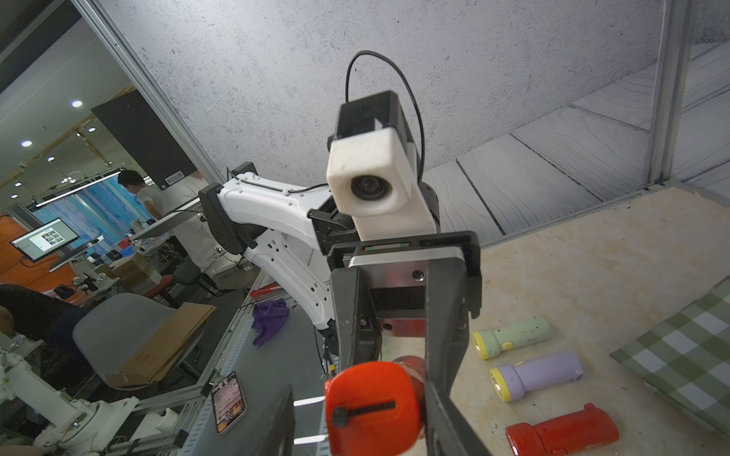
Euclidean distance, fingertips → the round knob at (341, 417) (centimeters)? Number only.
1.2

